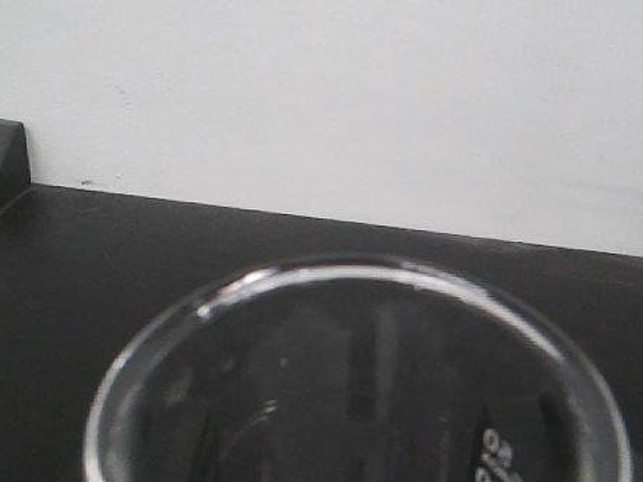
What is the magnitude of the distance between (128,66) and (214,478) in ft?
2.261

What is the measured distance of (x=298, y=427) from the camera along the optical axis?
120 millimetres

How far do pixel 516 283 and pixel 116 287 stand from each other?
359 millimetres

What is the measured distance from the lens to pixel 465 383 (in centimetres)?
11.3

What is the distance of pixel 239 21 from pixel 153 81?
0.110 meters

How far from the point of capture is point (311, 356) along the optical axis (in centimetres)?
12.0

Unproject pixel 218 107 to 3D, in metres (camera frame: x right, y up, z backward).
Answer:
(-0.105, 0.137, -0.756)

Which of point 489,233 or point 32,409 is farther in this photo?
point 489,233

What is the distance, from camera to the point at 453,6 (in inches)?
26.54

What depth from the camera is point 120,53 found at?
0.737 m

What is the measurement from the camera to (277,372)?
0.389ft

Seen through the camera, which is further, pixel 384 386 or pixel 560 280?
pixel 560 280

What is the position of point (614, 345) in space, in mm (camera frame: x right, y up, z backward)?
(246, -87, -602)

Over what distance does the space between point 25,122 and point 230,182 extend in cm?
22.0

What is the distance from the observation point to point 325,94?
734 millimetres

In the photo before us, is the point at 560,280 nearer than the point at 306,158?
Yes

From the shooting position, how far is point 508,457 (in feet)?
0.346

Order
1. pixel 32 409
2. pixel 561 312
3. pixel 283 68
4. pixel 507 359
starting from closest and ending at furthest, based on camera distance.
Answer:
pixel 507 359, pixel 32 409, pixel 561 312, pixel 283 68

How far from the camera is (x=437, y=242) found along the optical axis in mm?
743

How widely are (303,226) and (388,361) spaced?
0.636 metres

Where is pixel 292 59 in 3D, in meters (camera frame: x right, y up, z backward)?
(-0.029, 0.179, -0.721)

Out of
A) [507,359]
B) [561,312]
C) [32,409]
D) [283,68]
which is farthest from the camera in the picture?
[283,68]

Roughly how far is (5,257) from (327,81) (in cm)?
34.1
